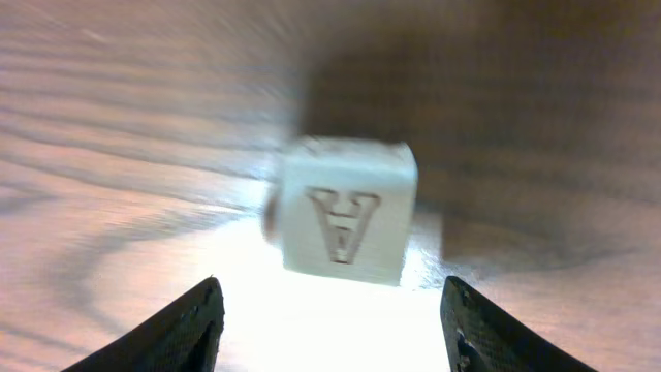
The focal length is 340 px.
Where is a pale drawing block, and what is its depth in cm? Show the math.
Position in the image: (349, 177)
Edge pixels: (280, 202), (411, 215)
Apparent span = sqrt((411 - 280)**2 + (215 - 202)**2) = 132 px
Actual span ~ 2.9 cm
Depth = focal length * actual span / apparent span = 340 * 2.9 / 132 = 7.5 cm
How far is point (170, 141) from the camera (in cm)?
11.1
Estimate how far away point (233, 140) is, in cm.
10.7
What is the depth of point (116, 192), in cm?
12.1
